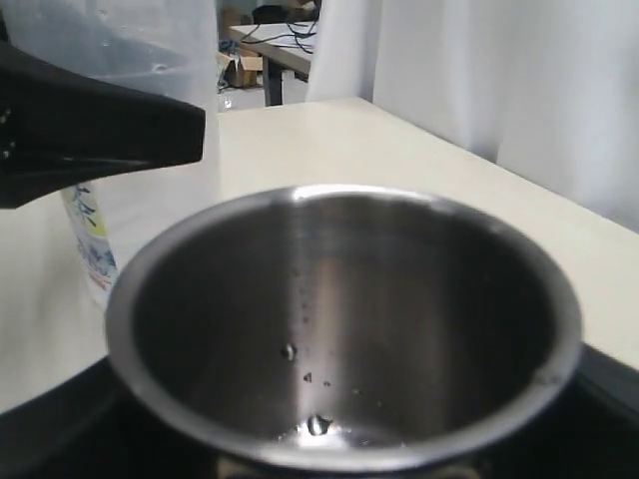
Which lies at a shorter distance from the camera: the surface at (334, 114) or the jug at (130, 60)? The jug at (130, 60).
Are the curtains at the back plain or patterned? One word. Plain
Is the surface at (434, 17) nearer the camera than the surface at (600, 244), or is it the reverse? The surface at (600, 244).
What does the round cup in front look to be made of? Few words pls Shiny metal, likely stainless steel
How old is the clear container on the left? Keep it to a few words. Can't tell from the photo
